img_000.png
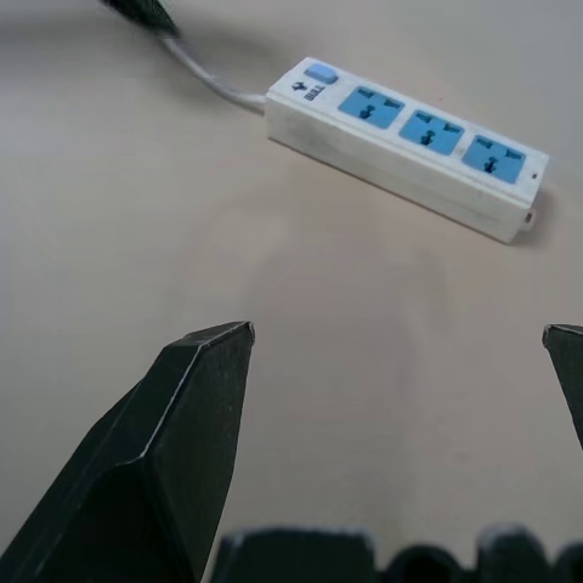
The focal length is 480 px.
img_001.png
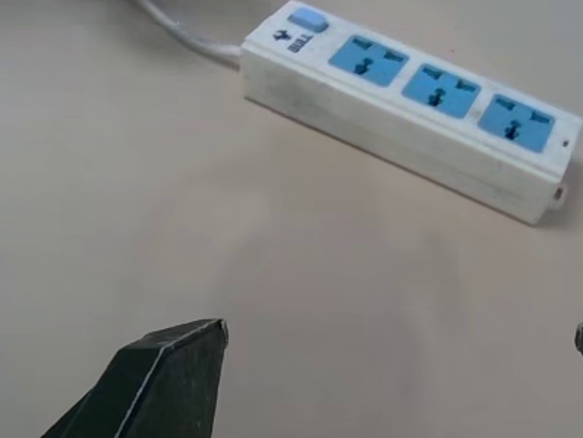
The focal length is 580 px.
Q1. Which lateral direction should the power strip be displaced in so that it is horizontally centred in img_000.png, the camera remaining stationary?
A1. left

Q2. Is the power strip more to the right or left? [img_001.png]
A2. right

